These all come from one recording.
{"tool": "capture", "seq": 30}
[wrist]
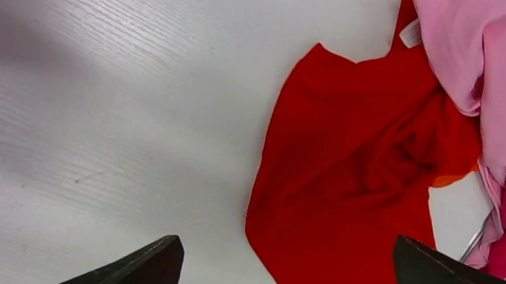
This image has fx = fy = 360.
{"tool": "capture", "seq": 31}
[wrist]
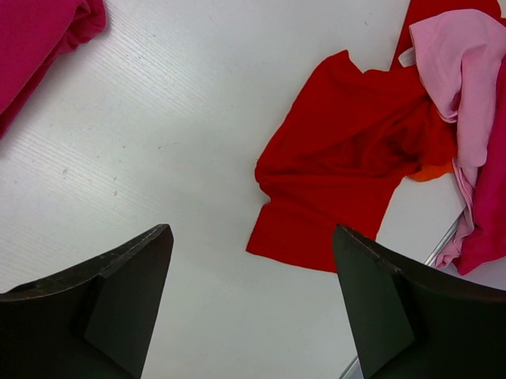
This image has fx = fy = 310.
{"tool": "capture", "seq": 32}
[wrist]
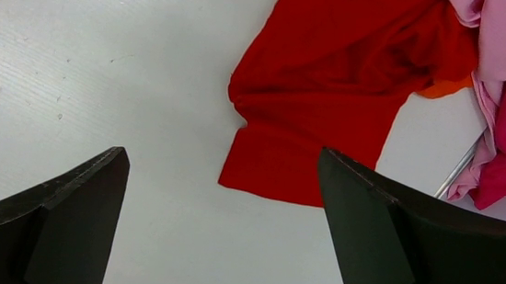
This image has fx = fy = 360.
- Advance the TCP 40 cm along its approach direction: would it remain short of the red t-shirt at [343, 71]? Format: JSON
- {"result": false}
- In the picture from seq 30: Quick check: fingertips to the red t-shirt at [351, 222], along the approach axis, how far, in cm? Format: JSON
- {"result_cm": 12.1}
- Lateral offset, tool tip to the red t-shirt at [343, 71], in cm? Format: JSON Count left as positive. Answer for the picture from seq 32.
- {"left_cm": -11.6}
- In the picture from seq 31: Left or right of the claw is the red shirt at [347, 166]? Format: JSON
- {"result": "right"}
